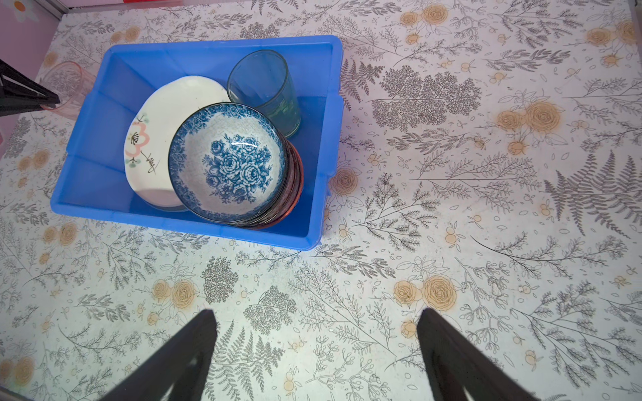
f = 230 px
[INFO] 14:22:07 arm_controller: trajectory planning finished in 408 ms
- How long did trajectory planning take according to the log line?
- Trajectory planning took 408 ms.
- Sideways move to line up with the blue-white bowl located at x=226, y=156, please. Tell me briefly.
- 4.2 inches to the left or so.
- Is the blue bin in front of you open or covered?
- Open, with no lid
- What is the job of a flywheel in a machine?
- Storing rotational energy to smooth out speed
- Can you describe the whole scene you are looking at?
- A blue plastic bin holding a white plate, a stack of patterned bowls and a clear glass stands on a surface with a floral and leaf print. Another clear glass is at the left edge beside a dark gripper-like tool, and two dark fingers show at the bottom. The rest of the patterned surface is mostly empty.
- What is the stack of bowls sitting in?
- The stack of bowls is sitting in the blue plastic bin.
